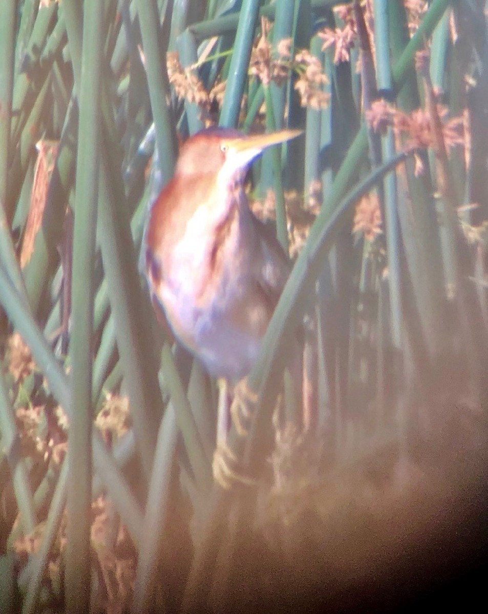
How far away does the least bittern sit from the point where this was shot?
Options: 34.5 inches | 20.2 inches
20.2 inches
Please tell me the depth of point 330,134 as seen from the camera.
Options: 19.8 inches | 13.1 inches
19.8 inches
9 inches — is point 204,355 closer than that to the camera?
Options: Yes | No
No
